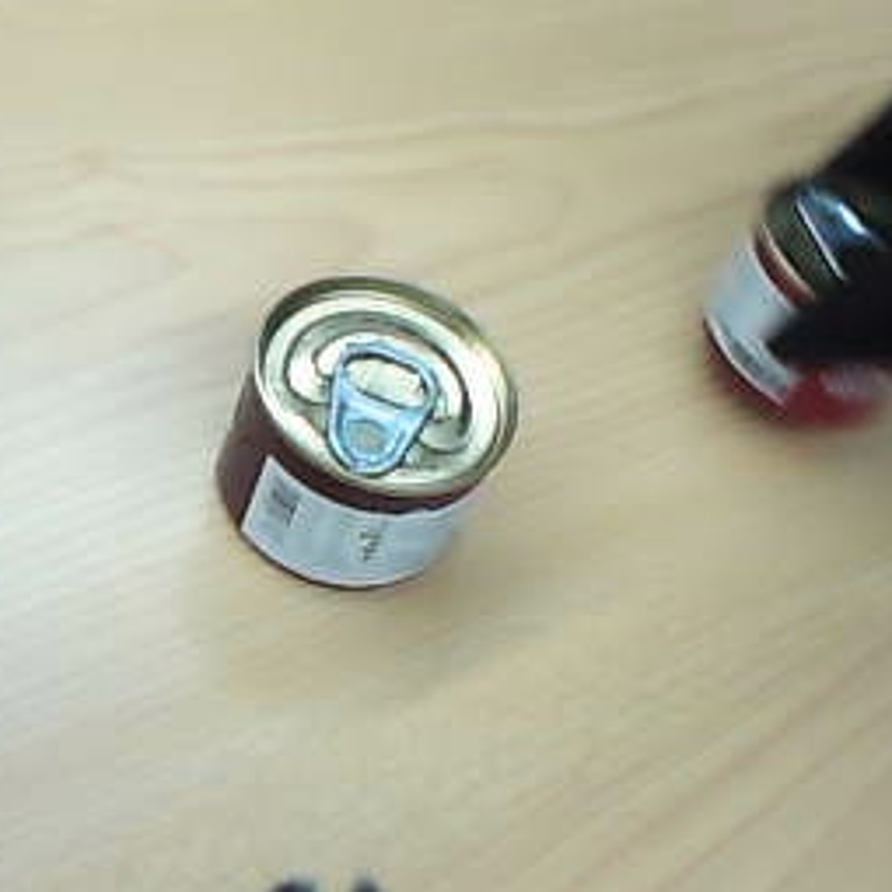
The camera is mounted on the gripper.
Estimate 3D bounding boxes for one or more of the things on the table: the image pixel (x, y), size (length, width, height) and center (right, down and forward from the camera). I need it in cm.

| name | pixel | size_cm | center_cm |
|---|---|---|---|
| small tin can | [369, 418] | [5.1, 5.0, 4.2] | [-1.9, 0.0, 32.8] |

